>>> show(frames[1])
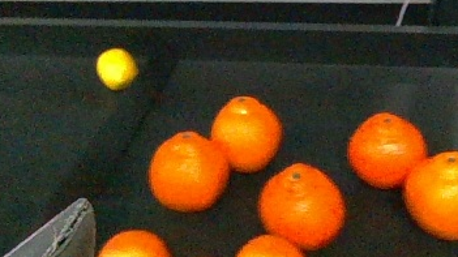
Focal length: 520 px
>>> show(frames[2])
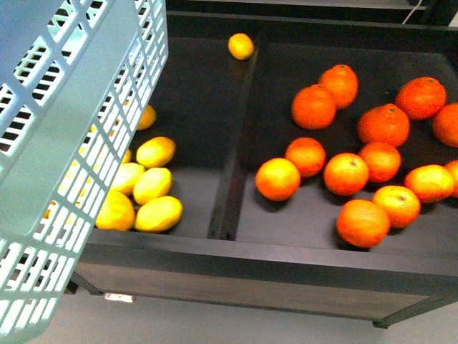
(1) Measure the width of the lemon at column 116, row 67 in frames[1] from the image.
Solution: 7.6 cm
